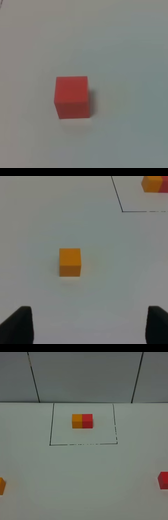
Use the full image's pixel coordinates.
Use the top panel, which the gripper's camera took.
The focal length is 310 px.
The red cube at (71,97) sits 15.0 in from the camera.
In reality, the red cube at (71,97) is 1.7 in wide.
